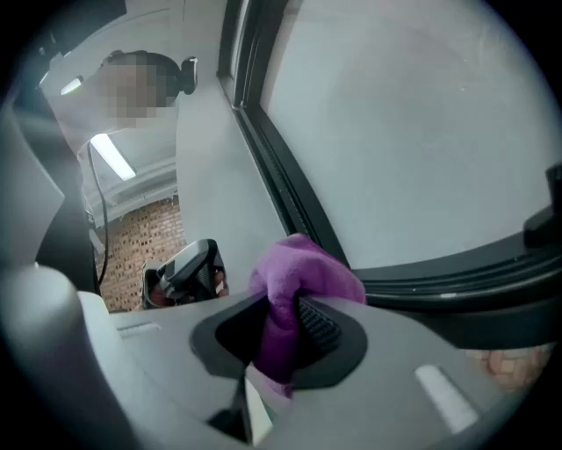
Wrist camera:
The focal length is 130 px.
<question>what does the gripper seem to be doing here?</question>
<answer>wiping around a window with a cloth</answer>
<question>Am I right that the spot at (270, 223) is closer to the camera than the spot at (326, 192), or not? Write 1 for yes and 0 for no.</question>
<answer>0</answer>
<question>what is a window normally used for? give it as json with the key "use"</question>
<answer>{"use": "letting in light and seeing through"}</answer>
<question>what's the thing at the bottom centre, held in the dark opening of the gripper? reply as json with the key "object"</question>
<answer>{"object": "purple cloth"}</answer>
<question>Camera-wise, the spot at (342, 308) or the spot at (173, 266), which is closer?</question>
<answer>Going with the spot at (342, 308).</answer>
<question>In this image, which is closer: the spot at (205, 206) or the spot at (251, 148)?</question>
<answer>Looks like the spot at (205, 206).</answer>
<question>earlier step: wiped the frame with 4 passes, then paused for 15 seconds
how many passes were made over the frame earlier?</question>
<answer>4 passes</answer>
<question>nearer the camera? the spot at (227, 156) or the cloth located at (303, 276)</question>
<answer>It's the cloth located at (303, 276).</answer>
